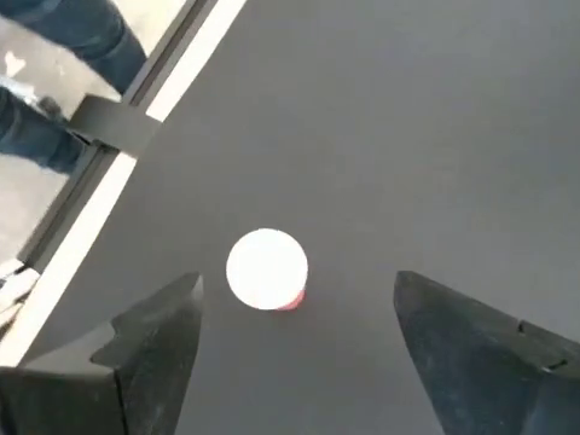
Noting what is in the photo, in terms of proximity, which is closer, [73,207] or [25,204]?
[73,207]

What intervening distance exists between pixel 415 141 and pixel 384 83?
0.037 m

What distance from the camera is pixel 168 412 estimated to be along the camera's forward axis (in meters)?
0.077

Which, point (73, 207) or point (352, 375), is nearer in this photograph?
point (352, 375)

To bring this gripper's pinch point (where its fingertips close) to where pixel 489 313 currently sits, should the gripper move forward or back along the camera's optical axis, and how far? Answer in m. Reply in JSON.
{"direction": "back", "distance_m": 0.030}

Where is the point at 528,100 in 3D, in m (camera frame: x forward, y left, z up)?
(0.206, -0.120, 0.059)

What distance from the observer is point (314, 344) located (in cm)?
18.1

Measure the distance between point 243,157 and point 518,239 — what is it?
0.455 feet

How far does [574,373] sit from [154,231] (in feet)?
0.596

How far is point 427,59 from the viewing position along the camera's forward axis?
217mm

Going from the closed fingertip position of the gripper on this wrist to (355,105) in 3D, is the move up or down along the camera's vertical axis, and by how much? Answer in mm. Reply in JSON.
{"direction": "up", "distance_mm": 79}

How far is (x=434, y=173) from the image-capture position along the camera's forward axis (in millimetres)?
199

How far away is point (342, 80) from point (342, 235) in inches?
3.41

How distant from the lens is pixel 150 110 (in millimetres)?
220

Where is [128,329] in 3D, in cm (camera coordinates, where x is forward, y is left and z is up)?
(6.7, 2.9, -2.0)

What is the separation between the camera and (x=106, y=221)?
0.204 metres

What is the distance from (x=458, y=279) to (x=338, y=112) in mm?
102

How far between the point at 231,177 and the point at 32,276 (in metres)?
0.119

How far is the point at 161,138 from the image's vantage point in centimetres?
21.4

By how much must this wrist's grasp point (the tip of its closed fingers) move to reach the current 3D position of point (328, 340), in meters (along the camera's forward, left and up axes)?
(0.072, -0.015, -0.037)

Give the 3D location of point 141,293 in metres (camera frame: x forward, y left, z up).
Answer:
(0.192, 0.075, -0.038)

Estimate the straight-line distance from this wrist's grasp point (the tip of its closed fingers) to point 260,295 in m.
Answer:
0.023

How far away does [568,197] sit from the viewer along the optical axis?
7.56 inches

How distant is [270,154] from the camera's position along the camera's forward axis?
0.681 ft

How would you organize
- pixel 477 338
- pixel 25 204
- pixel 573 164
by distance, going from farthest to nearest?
pixel 25 204, pixel 573 164, pixel 477 338

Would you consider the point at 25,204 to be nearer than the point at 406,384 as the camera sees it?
No

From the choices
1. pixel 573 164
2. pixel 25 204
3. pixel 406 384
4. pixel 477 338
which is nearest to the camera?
pixel 477 338
